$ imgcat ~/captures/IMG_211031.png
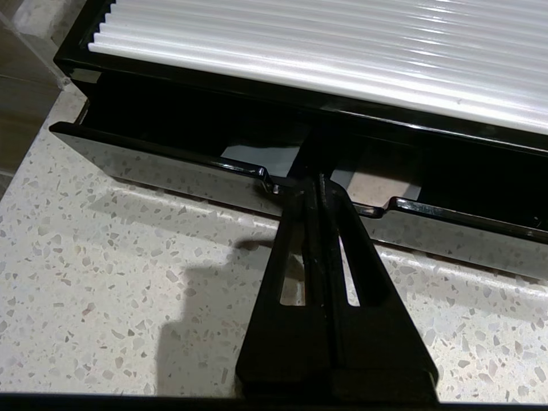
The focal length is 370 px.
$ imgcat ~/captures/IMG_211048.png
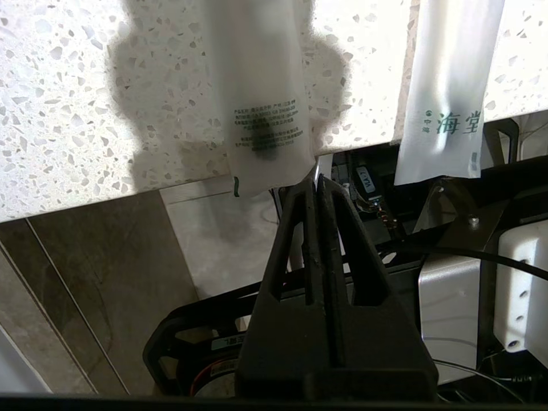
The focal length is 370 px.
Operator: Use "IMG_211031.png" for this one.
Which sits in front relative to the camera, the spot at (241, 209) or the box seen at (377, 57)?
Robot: Looks like the box seen at (377, 57).
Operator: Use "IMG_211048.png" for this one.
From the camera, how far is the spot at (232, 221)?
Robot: The depth is 122.9 cm.
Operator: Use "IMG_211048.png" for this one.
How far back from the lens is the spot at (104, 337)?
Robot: Roughly 66.2 cm.
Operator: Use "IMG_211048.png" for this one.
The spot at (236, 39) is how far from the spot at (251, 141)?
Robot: Just about 3.6 cm.
